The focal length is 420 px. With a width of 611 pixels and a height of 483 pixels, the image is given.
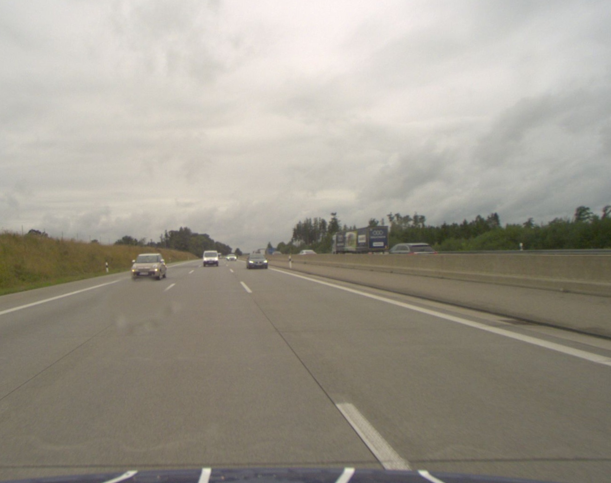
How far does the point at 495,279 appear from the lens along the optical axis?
14339 mm

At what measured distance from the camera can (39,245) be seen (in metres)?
33.2

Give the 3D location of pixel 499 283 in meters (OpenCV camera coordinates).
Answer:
(5.38, 1.29, 14.12)

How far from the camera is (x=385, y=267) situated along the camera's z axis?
74.1 feet

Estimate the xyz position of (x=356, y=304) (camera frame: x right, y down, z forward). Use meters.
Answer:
(1.28, 1.86, 12.91)

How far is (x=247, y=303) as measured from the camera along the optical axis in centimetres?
1295

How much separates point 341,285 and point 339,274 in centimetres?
560

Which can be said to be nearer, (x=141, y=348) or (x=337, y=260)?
(x=141, y=348)

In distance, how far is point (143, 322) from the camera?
9.67 meters

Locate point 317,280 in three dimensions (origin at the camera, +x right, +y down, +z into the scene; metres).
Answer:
(0.34, 2.06, 23.04)

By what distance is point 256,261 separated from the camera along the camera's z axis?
42.0 m

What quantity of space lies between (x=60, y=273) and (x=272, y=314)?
26645 mm

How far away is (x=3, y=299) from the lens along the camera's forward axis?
14.6 meters

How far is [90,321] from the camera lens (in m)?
9.79

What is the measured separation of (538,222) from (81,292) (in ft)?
237

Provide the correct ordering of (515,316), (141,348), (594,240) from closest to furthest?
1. (141,348)
2. (515,316)
3. (594,240)

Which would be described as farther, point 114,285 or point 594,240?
point 594,240

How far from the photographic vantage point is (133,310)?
11.6 meters

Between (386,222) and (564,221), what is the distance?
112ft

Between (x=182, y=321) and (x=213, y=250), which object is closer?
(x=182, y=321)

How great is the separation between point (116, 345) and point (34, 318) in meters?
4.80

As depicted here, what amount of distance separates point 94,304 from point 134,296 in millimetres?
2924

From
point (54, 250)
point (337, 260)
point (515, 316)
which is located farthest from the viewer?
point (54, 250)
